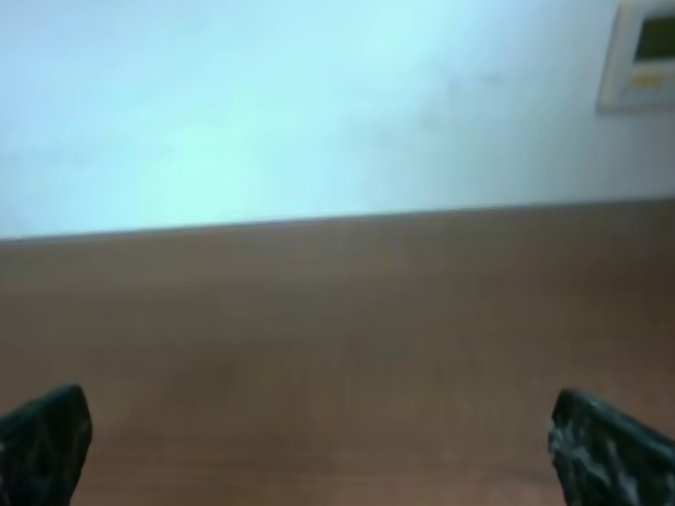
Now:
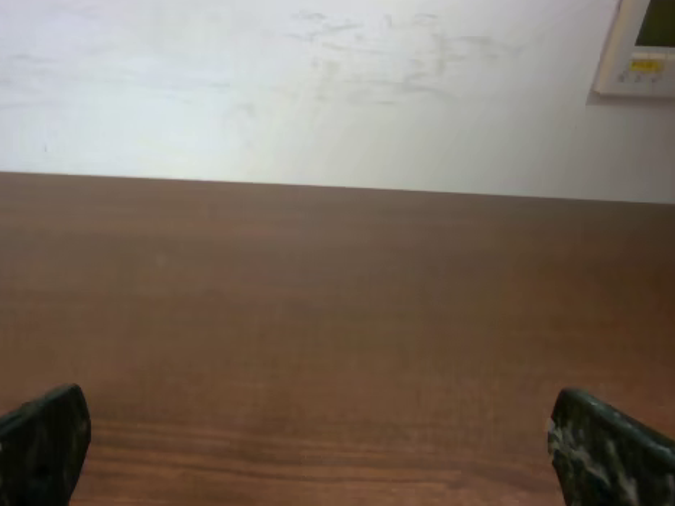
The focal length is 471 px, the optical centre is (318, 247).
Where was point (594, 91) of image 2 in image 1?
[599, 107]
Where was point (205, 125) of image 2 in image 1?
[251, 175]
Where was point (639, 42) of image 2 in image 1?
[636, 60]
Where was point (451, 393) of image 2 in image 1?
[475, 406]
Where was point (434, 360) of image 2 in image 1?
[460, 378]
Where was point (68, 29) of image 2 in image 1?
[130, 113]
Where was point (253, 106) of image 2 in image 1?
[290, 155]
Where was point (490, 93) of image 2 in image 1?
[500, 119]
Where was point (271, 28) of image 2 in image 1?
[298, 90]
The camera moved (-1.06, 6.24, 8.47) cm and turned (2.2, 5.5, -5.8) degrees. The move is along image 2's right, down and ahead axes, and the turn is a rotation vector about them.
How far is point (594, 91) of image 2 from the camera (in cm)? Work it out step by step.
In image 1: (599, 107)
Lens distortion: small
With the camera's turn undone = (599, 107) rotated by (-2.2, -5.5, 5.8) degrees = (549, 158)
Shift in y = 158 − 91 = 67 px
Pixels from centre = 158 − 247 = -89 px
Depth = (focal length × move down − pixels from centre × move ahead) ÷ shift = (471 × 6.24 − (-89) × 8.47) ÷ 67 = (2939.04 − (-753.83)) ÷ 67 = 3692.87 ÷ 67 = 55.1 cm
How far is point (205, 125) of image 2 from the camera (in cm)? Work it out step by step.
In image 1: (251, 175)
Lens distortion: small
With the camera's turn undone = (251, 175) rotated by (-2.2, -5.5, 5.8) degrees = (212, 184)
Shift in y = 184 − 125 = 59 px
Pixels from centre = 184 − 247 = -63 px
Depth = (focal length × move down − pixels from centre × move ahead) ÷ shift = (471 × 6.24 − (-63) × 8.47) ÷ 59 = (2939.04 − (-533.61)) ÷ 59 = 3472.65 ÷ 59 = 58.9 cm
